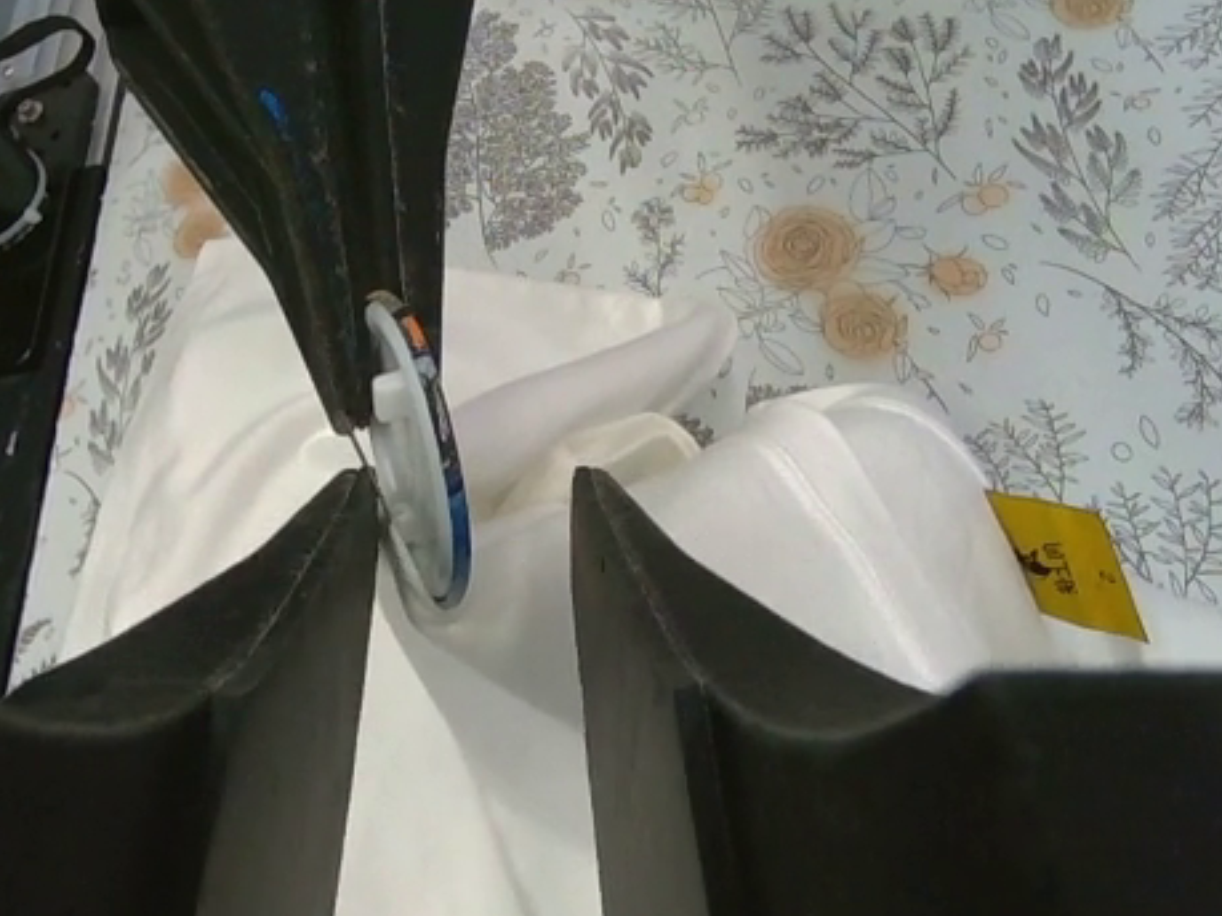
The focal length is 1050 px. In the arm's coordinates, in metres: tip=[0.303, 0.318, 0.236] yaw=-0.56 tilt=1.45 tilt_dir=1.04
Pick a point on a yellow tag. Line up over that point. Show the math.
Yellow tag: at (1063, 549)
Where the gripper would land: (473, 495)
Offset right in the picture ~ 0.111 m
Offset up in the picture ~ 0.035 m, after correcting for the viewing angle (in raw pixels, the point is below the landing spot)
Picture right, in the arm's axes = (cos(yaw), sin(yaw)) = (cos(-0.56), sin(-0.56)) = (0.847, -0.531)
Picture up, in the arm's axes = (-sin(yaw), cos(yaw)) = (0.531, 0.847)
Move = offset right * picture right + offset up * picture up = 0.111 * (0.847, -0.531) + 0.035 * (0.531, 0.847) = (0.113, -0.029) m
Target = tip + move = (0.303, 0.318) + (0.113, -0.029) = (0.416, 0.289) m
Distance to move = sqrt(0.113**2 + (-0.029)**2) = 0.117 m
Already lined up (within 0.02 m)? 0.117 >= 0.02, so no
